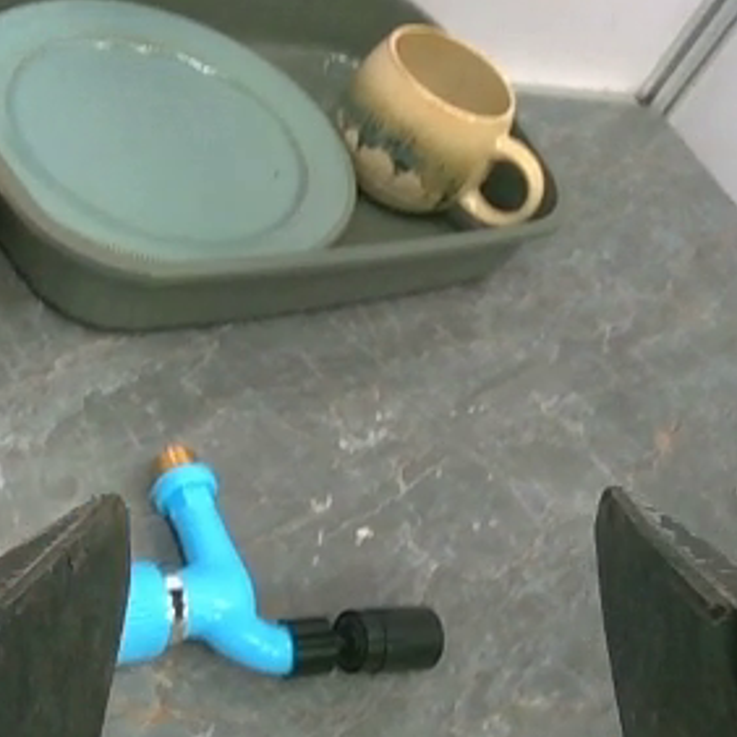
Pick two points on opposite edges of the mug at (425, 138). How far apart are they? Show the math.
True size ≈ 10.3 cm
Edge pixels: (357, 167), (514, 102)
Size in the image = √((514 − 357)² + (167 − 102)²) = 170 px
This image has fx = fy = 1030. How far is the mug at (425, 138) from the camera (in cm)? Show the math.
Depth = focal length × true size ÷ size in the image = 1030 × 10.3 ÷ 170 = 62.4 cm
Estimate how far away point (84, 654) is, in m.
0.12
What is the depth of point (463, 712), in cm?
44.2
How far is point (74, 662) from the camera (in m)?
0.12
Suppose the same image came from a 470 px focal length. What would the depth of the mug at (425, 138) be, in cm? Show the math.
Depth = focal length × true size ÷ size in the image = 470 × 10.3 ÷ 170 = 28.5 cm
